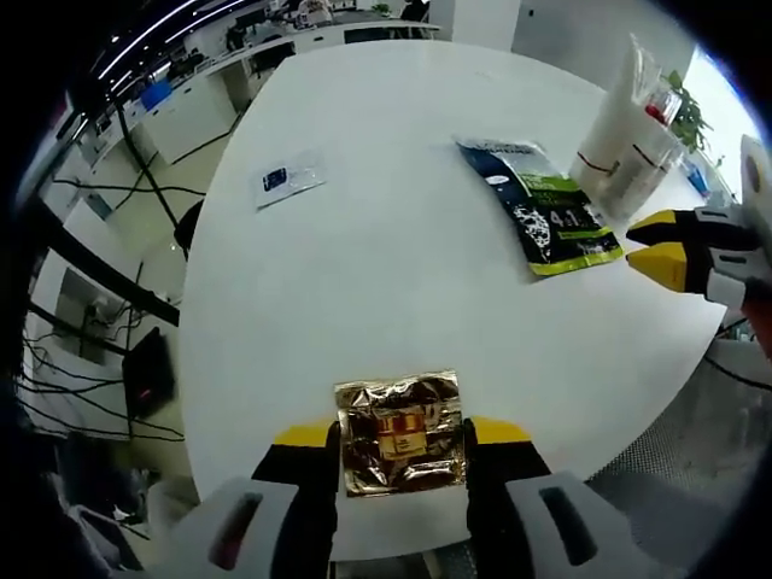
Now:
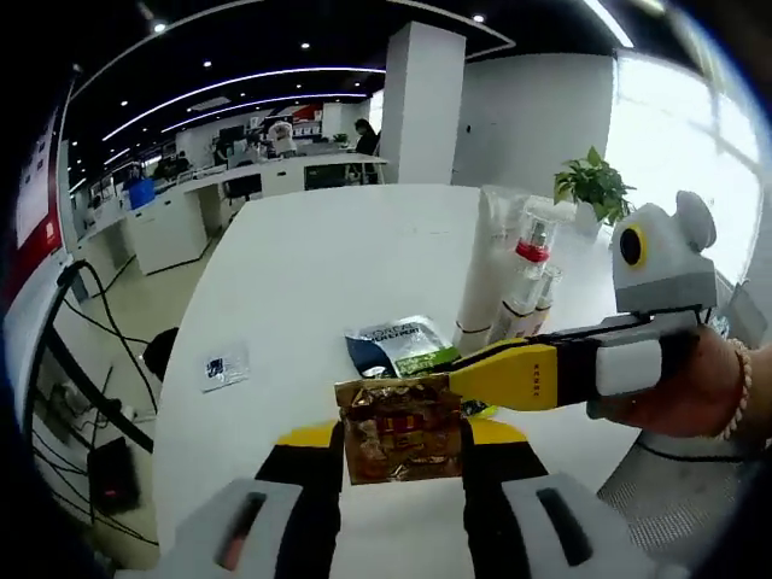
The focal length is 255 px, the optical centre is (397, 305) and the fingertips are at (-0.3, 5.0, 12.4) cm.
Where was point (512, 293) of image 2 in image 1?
[645, 141]
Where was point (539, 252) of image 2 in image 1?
[663, 117]
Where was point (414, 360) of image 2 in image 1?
[537, 178]
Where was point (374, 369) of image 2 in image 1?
[496, 178]
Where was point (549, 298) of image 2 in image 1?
[670, 161]
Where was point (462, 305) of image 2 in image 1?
[591, 137]
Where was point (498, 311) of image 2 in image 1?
[627, 155]
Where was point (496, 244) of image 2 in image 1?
[636, 91]
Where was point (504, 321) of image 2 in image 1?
[633, 165]
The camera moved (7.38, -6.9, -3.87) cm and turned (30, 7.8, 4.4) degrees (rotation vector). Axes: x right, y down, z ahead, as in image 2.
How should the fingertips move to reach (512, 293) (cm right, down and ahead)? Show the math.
Match in image 1: (645, 141)
Lens distortion: too large to triangulate
Depth ≈ 22.1 cm
Right of the camera ≈ 10.7 cm
Down from the camera ≈ -1.1 cm
From the fingertips = (right, down, depth) − fingertips = (10.7, -1.1, 22.1) − (-0.3, 5.0, 12.4) = (11.0, -6.1, 9.7) cm
Is that point where the fingertips would close? no
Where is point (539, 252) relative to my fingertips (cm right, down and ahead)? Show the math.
Match in image 1: (663, 117)
Lens distortion: too large to triangulate
Depth ≈ 22.8 cm
Right of the camera ≈ 14.5 cm
Down from the camera ≈ -5.4 cm
From the fingertips = (right, down, depth) − fingertips = (14.5, -5.4, 22.8) − (-0.3, 5.0, 12.4) = (14.8, -10.4, 10.4) cm
Is that point where the fingertips would close? no
